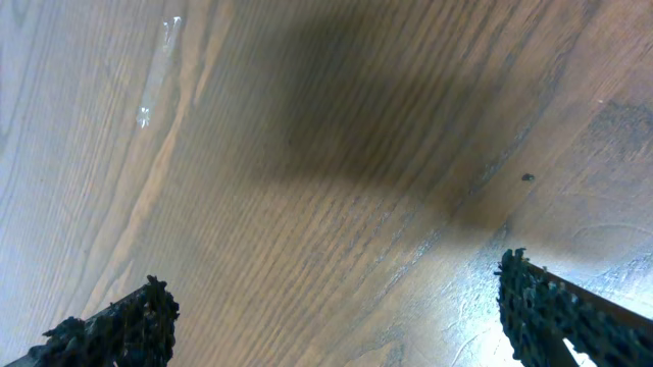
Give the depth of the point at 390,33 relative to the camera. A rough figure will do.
15 cm
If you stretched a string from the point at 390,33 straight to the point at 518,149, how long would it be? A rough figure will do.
8 cm
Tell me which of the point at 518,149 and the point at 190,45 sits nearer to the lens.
the point at 518,149
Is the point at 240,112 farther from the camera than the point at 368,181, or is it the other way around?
the point at 240,112
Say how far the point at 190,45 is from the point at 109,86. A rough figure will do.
9 cm
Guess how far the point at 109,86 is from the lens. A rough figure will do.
26 cm
